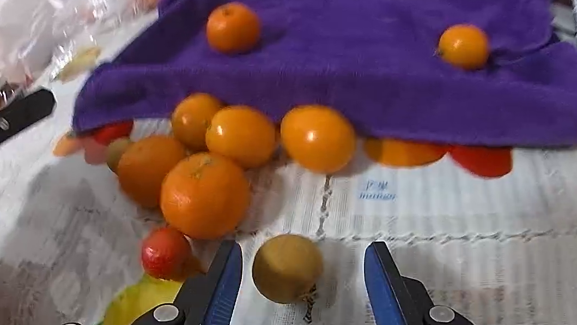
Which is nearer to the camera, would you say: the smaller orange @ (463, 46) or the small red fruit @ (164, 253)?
It's the small red fruit.
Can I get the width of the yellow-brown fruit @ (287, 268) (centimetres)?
Maybe 2.4 cm.
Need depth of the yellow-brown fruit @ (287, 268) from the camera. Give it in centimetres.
The depth is 11.0 cm.
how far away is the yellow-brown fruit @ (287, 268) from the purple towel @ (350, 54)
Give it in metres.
Approximately 0.166 m.
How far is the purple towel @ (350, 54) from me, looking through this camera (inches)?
Its depth is about 8.9 in.
